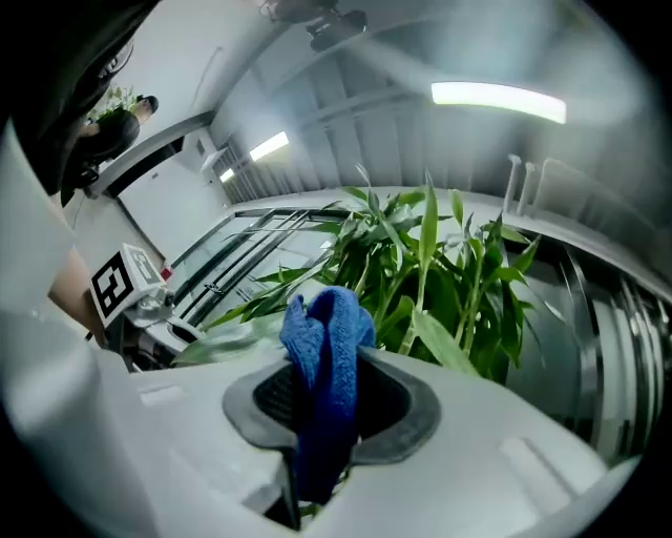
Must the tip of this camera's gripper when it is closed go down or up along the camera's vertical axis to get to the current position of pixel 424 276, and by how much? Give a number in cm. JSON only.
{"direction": "up", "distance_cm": 3.9}

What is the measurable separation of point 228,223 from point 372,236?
4423 millimetres

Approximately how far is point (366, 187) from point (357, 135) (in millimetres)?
738

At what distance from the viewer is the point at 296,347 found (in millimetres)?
83

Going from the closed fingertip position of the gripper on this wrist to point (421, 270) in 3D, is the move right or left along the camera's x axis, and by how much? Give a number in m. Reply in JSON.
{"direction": "right", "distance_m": 0.144}

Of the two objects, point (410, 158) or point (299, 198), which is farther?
point (299, 198)

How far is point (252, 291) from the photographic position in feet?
4.213

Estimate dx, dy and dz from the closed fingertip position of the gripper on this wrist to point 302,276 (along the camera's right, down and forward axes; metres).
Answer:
(-0.054, -0.037, 0.169)

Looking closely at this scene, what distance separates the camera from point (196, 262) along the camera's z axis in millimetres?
2330

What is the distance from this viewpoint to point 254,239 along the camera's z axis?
2.082m

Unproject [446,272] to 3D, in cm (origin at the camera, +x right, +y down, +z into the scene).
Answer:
(20.0, 0.9, 25.6)

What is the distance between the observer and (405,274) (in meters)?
0.268

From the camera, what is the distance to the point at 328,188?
8.530ft

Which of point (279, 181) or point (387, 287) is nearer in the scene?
point (387, 287)

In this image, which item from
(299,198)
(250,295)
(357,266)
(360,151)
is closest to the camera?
(357,266)

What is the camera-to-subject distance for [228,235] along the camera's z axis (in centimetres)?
268.6

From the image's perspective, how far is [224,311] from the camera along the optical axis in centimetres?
120.4

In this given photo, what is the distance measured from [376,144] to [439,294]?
216.3cm

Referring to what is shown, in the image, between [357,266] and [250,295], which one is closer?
[357,266]

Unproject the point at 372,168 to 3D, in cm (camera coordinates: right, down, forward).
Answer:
(47.9, -136.3, 194.0)

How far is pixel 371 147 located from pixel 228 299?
7.858ft

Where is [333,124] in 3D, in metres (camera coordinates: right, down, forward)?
(-0.053, -1.948, 1.716)

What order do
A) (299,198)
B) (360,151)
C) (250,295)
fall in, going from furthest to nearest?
(299,198) > (360,151) > (250,295)

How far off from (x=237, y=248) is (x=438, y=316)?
245.5 cm

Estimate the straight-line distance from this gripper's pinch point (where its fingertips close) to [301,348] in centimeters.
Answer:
2.8

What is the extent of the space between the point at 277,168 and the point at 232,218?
6.320ft

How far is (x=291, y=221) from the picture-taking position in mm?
2025
